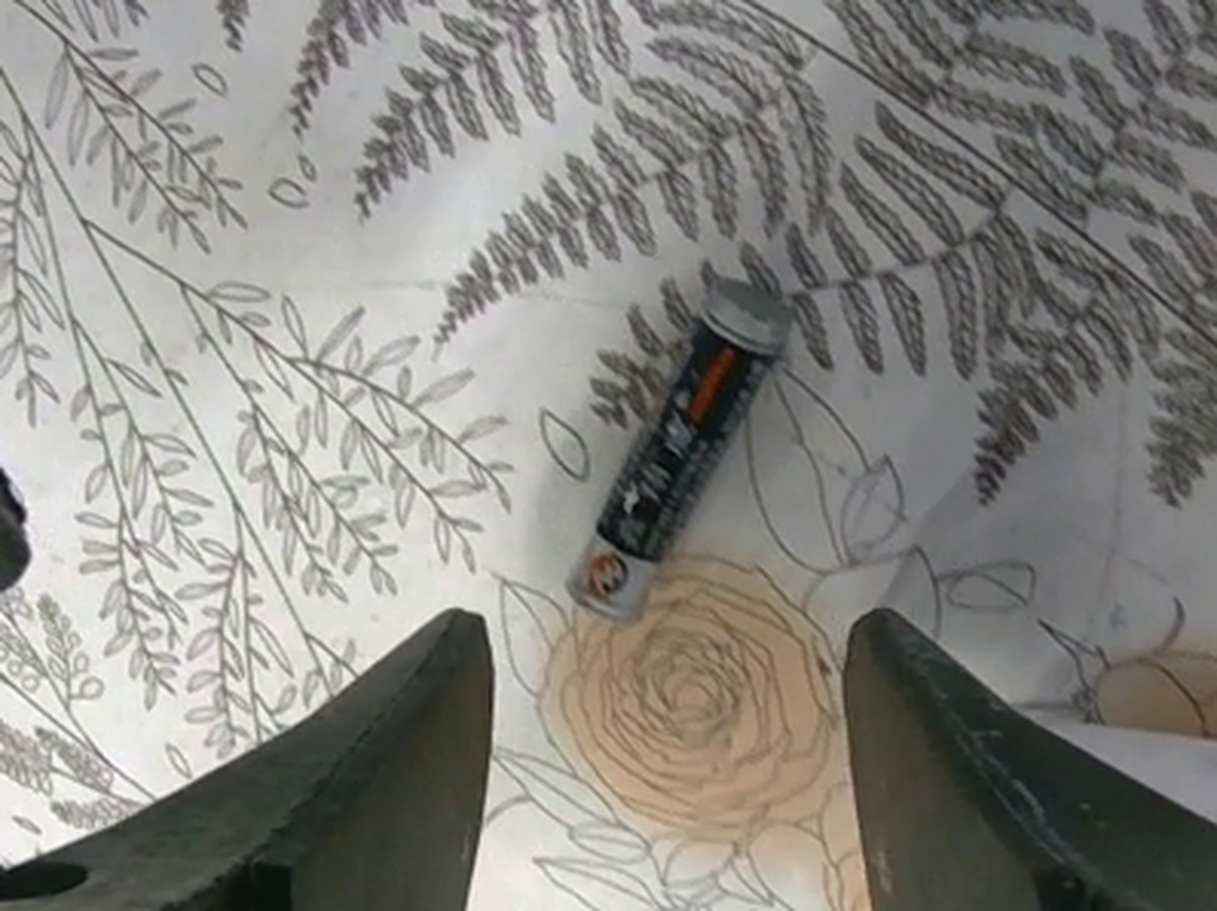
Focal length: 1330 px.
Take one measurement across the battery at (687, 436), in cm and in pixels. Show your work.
True size ≈ 4.4 cm
Edges: (601, 612), (760, 288)
Size in the image = √((760 - 601)² + (612 - 288)²) = 361 px
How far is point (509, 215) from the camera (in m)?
0.155
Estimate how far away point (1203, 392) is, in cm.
13.6
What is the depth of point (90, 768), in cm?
20.4
